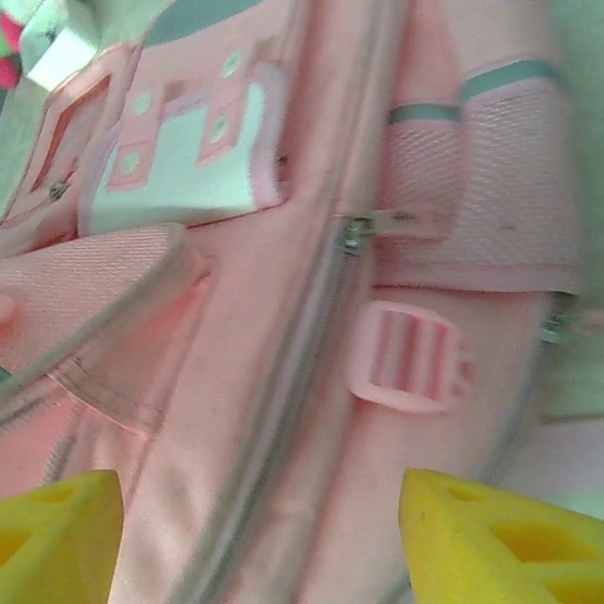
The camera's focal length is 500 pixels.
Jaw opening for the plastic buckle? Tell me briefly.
roughly 35 mm

